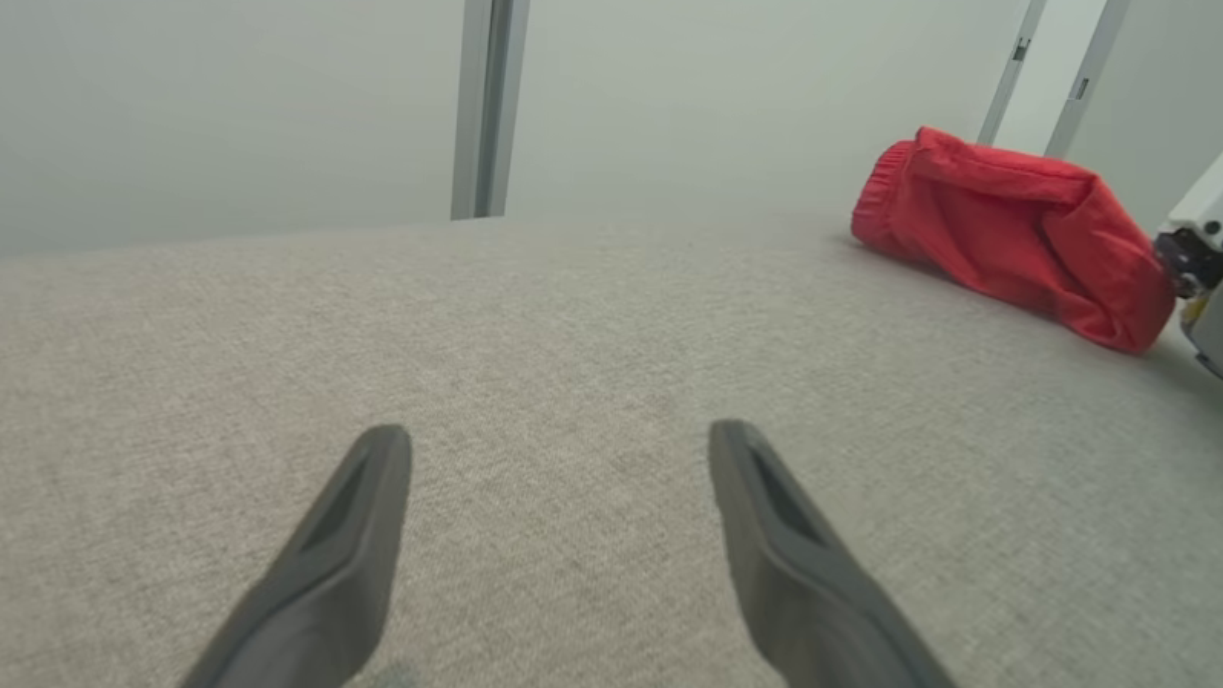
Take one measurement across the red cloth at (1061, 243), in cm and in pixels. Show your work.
Real span ≈ 14.5 cm
Edge pixels: (876, 166), (1171, 289)
Span in pixels = √((1171 - 876)² + (289 - 166)²) = 320 px
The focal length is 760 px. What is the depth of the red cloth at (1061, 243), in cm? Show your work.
Depth = focal length × real span / span in pixels = 760 × 14.5 / 320 = 34.4 cm
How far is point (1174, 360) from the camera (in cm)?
33.5
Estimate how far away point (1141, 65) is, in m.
1.03
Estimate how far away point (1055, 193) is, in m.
0.33
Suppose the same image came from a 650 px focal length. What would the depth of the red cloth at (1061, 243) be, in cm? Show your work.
Depth = focal length × real span / span in pixels = 650 × 14.5 / 320 = 29.5 cm
